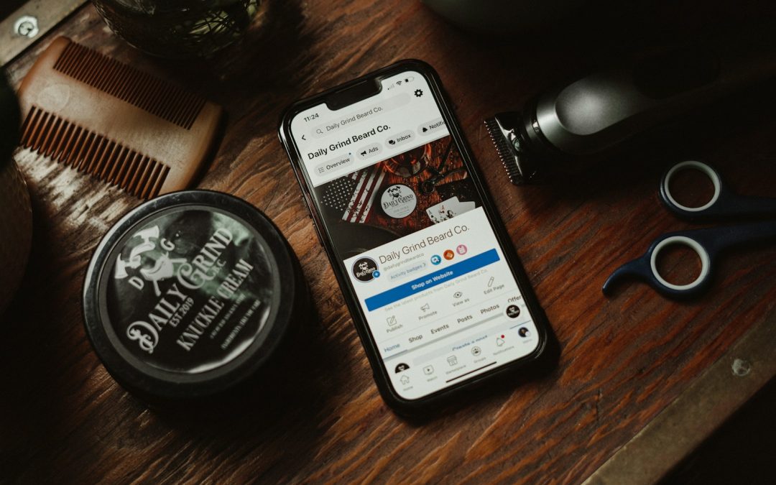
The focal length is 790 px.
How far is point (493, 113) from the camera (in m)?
0.376
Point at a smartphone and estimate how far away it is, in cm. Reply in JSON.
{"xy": [412, 236], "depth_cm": 36.1}
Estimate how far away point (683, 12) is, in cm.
38.2
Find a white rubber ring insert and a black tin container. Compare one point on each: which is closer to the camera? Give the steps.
White rubber ring insert: pixel (691, 246), depth ~ 35.8 cm
Black tin container: pixel (192, 296), depth ~ 32.0 cm
Depths: 32.0 < 35.8
Closer to the camera: black tin container
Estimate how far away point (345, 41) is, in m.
0.384
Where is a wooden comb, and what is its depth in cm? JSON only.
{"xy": [115, 121], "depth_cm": 36.4}
